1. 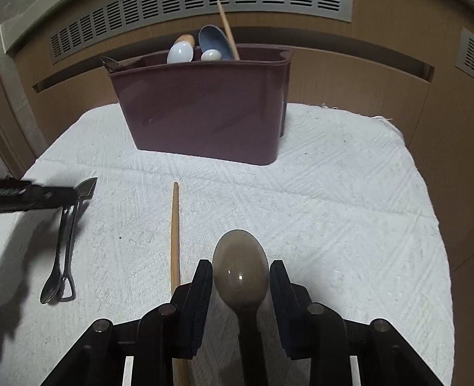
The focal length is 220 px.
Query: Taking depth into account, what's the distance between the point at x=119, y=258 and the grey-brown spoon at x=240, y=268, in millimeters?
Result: Around 107 mm.
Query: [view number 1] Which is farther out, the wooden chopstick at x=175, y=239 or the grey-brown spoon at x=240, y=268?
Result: The wooden chopstick is the farther one.
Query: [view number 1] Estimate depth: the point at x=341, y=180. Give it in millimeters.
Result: The point at x=341, y=180 sits about 204 mm away.
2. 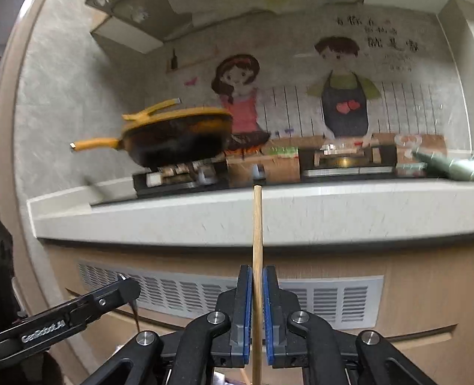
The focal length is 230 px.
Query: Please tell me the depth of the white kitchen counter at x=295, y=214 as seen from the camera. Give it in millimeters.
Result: The depth is 217 mm.
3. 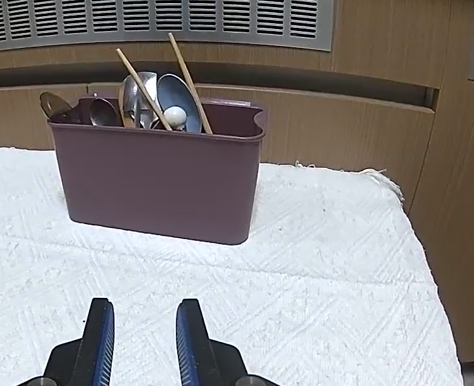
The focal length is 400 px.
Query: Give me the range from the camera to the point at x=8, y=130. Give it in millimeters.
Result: 485 mm.
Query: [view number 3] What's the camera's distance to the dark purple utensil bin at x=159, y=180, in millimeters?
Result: It's 333 mm away.
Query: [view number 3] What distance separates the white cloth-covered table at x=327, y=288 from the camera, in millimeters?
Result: The white cloth-covered table at x=327, y=288 sits about 319 mm away.
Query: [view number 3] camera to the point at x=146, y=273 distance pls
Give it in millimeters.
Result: About 318 mm.
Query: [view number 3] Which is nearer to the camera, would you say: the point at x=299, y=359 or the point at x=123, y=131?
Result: Looks like the point at x=299, y=359.
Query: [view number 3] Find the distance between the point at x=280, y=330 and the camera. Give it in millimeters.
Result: About 277 mm.
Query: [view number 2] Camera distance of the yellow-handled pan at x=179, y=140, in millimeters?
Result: The yellow-handled pan at x=179, y=140 sits about 491 mm away.
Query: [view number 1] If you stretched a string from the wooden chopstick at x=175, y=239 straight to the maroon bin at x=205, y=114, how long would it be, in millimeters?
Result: 115 mm
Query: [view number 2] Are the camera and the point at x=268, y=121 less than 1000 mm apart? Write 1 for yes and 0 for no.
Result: 1
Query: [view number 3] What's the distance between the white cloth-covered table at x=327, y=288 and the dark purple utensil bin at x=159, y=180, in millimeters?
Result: 168 mm or so.
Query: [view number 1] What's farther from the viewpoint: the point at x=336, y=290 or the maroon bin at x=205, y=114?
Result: The maroon bin at x=205, y=114 is the more distant one.
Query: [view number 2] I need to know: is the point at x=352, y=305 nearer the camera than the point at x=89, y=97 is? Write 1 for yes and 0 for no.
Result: 1
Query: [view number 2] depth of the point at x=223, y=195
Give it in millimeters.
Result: About 243 mm.
